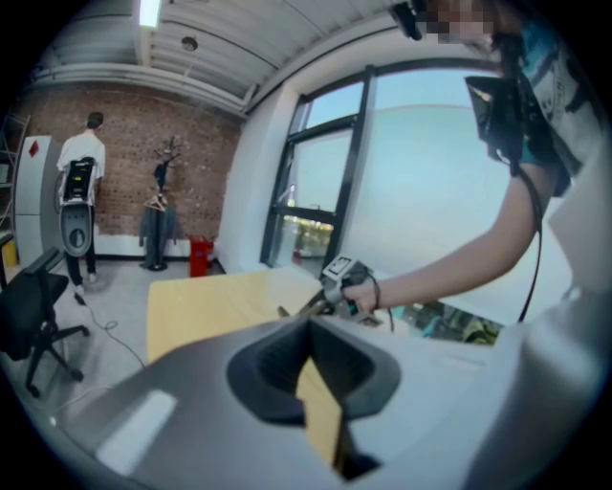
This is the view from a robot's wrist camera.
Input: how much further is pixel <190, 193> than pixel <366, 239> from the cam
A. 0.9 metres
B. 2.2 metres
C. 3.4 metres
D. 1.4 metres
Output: A
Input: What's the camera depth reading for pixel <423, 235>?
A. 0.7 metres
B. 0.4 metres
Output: A
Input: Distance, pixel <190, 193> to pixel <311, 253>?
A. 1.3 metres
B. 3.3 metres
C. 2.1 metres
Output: C
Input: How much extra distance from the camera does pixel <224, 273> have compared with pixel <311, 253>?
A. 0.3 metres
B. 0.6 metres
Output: B
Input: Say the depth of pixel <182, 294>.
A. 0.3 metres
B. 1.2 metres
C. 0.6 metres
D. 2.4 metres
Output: A
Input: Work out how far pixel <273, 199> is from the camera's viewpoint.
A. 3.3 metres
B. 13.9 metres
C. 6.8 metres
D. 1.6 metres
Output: D
